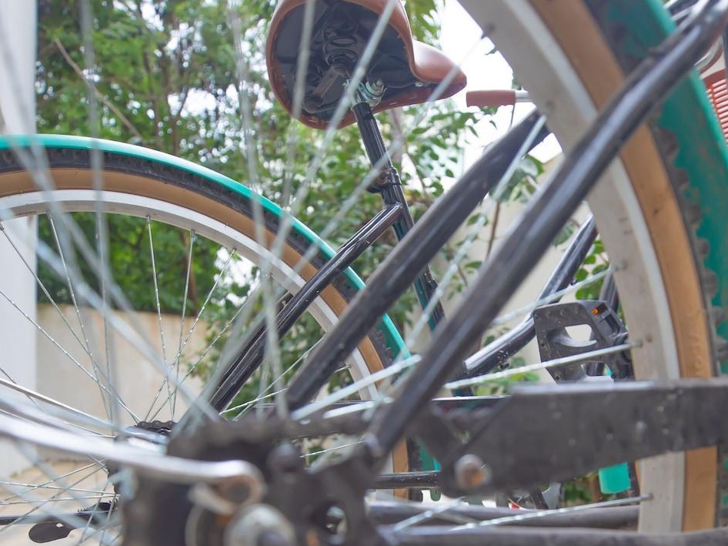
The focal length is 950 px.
Determine whether the seat post located at x=393, y=196 is positioned at a distance of less than 67 centimetres from the camera. Reply YES or NO. Answer: NO
what depth is pixel x=579, y=42 at
No need to be exact. Answer: 57 centimetres
Estimate depth: pixel x=674, y=46. No need to be exact. Answer: 56 centimetres
Depth of pixel x=597, y=417 from the viewer? No need to be exact. Answer: 54 centimetres
Along the viewing direction, how far away is pixel x=208, y=448? No need to be exact. Answer: 49 centimetres
What is the distance between the seat post located at x=393, y=196 and pixel x=208, y=448, measured point to point? No need to be exact. Answer: 61 centimetres
